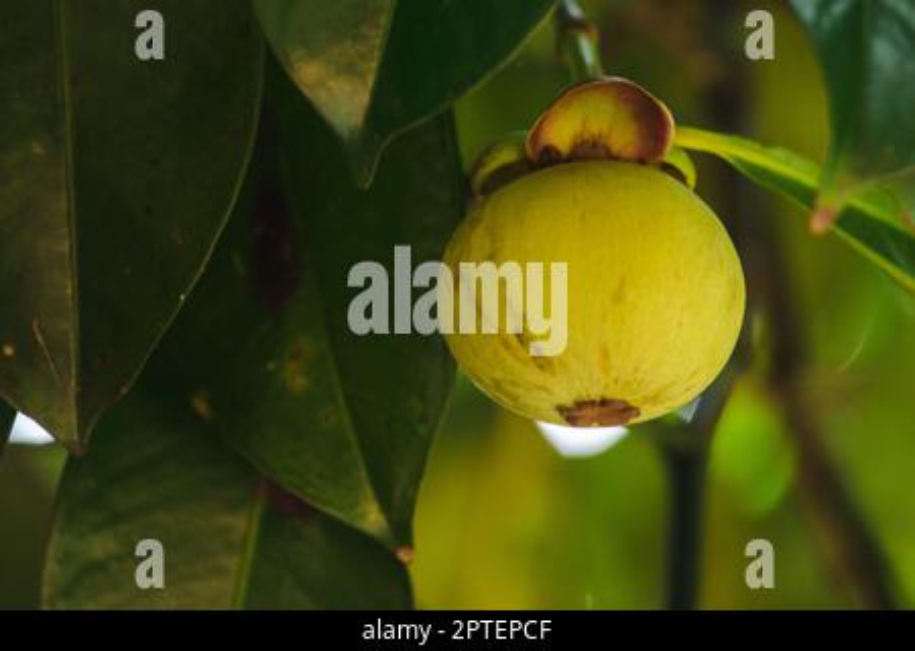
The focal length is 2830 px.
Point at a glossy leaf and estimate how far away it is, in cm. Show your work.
Pixel: (200, 527)
Opposite edges: (62, 487), (407, 584)
Apparent size = √((407 − 62)² + (584 − 487)²) = 358 px
Physical size ≈ 7.4 cm
Distance from the camera = focal length × physical size ÷ apparent size = 2830 × 7.4 ÷ 358 = 58.5 cm
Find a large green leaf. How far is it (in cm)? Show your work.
Pixel: (301, 324)
Opposite edges: (293, 88), (318, 507)
Apparent size = √((318 − 293)² + (507 − 88)²) = 420 px
Physical size ≈ 8.1 cm
Distance from the camera = focal length × physical size ÷ apparent size = 2830 × 8.1 ÷ 420 = 54.6 cm
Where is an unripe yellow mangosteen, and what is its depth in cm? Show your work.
Pixel: (608, 300)
Opposite edges: (446, 259), (739, 320)
Apparent size = √((739 − 446)² + (320 − 259)²) = 299 px
Physical size ≈ 5.4 cm
Distance from the camera = focal length × physical size ÷ apparent size = 2830 × 5.4 ÷ 299 = 51.1 cm
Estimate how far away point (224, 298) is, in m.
0.553
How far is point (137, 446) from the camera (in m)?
0.582
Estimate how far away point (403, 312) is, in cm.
54.0
